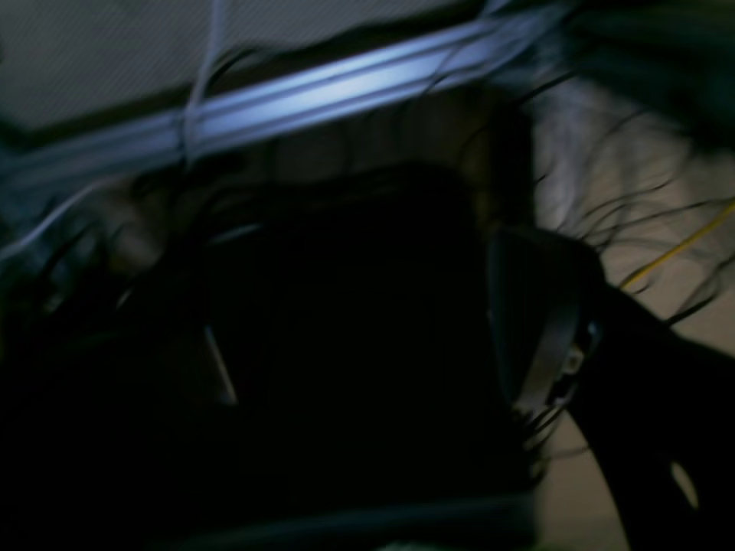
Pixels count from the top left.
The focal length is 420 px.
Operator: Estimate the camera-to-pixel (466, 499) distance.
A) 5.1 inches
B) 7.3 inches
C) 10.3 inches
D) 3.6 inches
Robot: C
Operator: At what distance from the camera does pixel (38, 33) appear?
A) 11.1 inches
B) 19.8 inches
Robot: B
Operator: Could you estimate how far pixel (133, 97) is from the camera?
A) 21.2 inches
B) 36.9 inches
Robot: A
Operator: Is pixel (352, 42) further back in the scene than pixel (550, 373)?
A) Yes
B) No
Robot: A
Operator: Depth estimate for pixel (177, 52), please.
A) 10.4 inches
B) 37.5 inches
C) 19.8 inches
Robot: C
